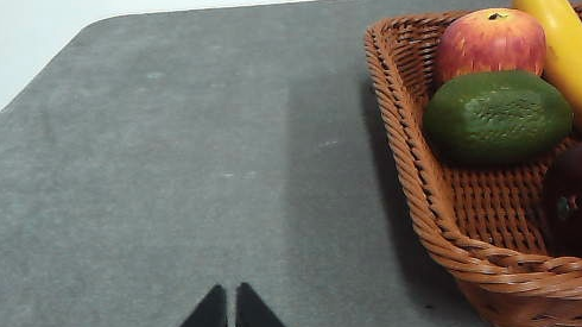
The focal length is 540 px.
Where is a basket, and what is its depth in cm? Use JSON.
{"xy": [475, 217], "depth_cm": 32.0}
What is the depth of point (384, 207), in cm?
35.7
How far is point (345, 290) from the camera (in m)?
0.30
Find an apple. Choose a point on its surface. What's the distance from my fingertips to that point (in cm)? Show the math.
Where the fingertips would meet: pixel (236, 300), depth ~ 12.3 cm
Apple: pixel (493, 38), depth ~ 36.8 cm
Forward = object depth - fingertip depth = 36.8 - 12.3 = 24.5 cm
Right of the fingertips ~ 17.6 cm
Down from the fingertips ~ -11.9 cm
Distance = sqrt(forward**2 + right**2 + down**2) = sqrt(24.5**2 + 17.6**2 + (-11.9)**2) = 32.4 cm
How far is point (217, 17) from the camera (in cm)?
76.5
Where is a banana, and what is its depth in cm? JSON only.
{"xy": [575, 54], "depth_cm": 35.5}
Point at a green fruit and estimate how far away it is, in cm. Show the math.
Position in the image: (499, 117)
Edges: (495, 72), (499, 163)
Apparent size = sqrt((499 - 495)**2 + (163 - 72)**2) = 91 px
Physical size ~ 5.8 cm
Distance = focal length * physical size / apparent size = 540 * 5.8 / 91 = 34.4 cm
